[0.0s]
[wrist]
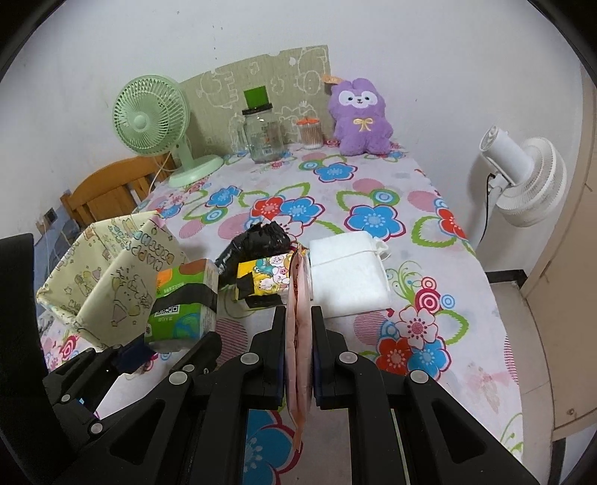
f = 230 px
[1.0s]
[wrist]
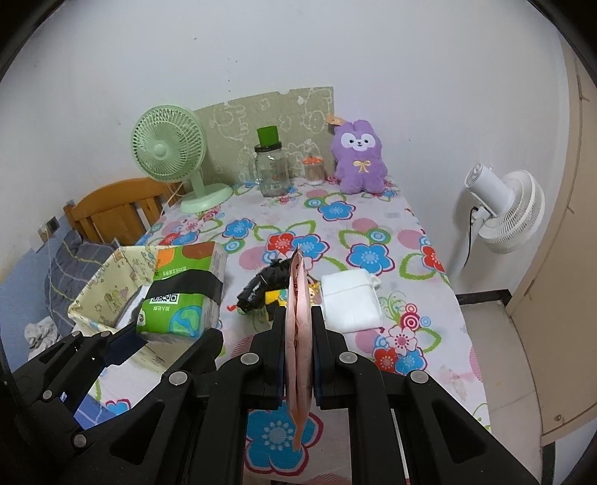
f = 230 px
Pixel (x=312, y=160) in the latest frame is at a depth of 58.1 cm.
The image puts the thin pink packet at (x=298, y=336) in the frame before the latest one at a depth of 8.8 cm.
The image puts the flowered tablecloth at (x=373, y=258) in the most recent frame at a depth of 37.2 cm.
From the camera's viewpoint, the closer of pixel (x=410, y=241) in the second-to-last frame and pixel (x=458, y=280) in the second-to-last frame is pixel (x=458, y=280) in the second-to-last frame.
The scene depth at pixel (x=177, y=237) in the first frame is 35.3 cm.
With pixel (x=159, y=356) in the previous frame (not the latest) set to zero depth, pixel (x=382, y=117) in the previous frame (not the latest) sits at 23.9 cm.
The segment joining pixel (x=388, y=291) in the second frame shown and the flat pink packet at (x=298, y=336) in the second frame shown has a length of 26.0 cm.
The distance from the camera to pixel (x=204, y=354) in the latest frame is 11.0 cm.
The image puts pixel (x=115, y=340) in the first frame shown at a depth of 15.2 cm.
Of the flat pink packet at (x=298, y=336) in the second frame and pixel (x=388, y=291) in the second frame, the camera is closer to the flat pink packet at (x=298, y=336) in the second frame.
